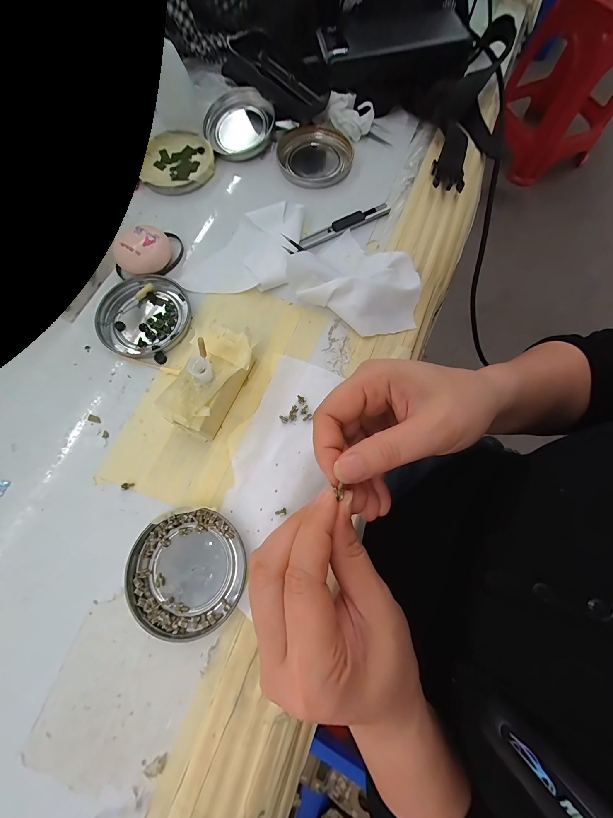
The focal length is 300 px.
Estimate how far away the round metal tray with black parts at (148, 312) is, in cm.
26.3
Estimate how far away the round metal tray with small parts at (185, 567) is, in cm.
20.5
